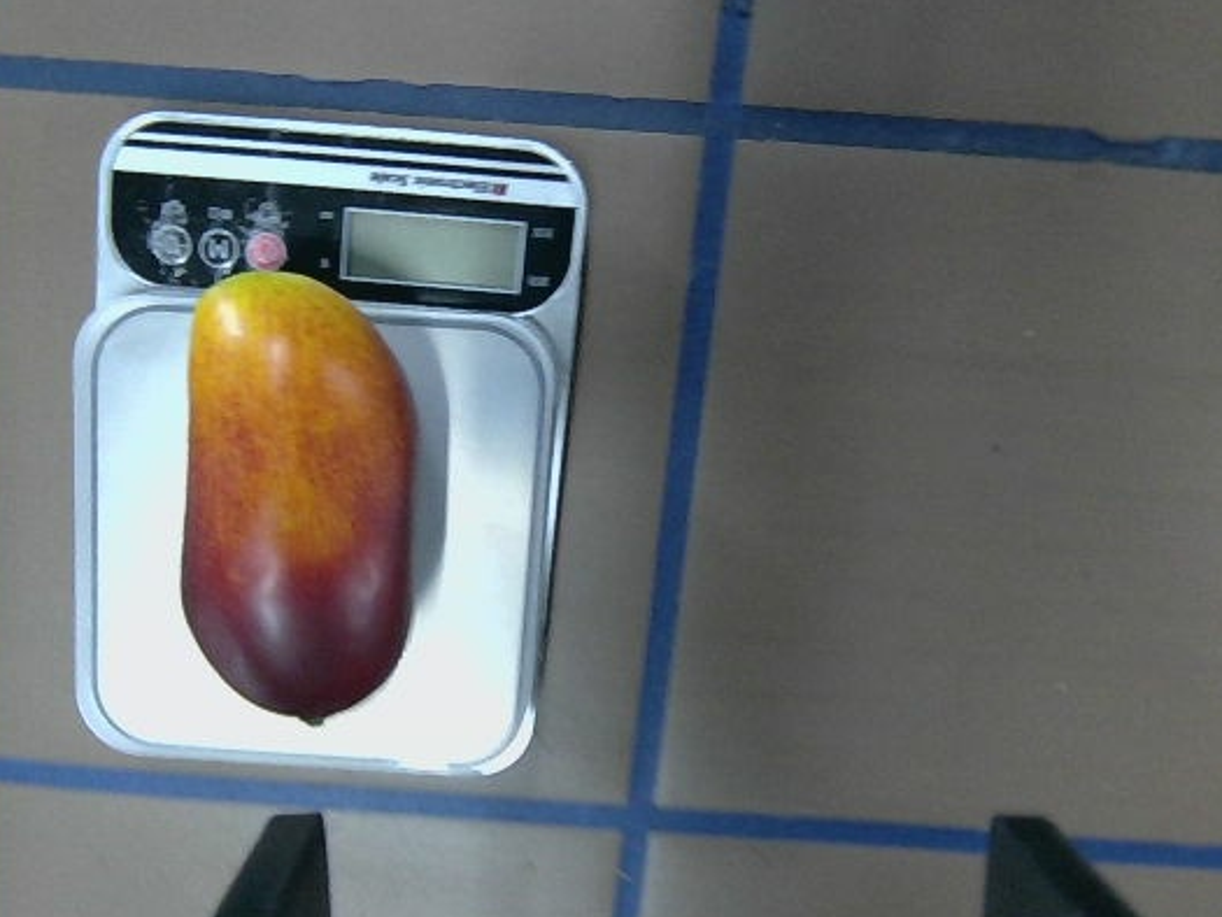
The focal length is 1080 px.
Q: how wide would u say the mango is
A: 0.057 m
Q: Longest side of the mango — how long?
A: 0.114 m
Q: Estimate the distance between the camera and the mango.
A: 0.269 m
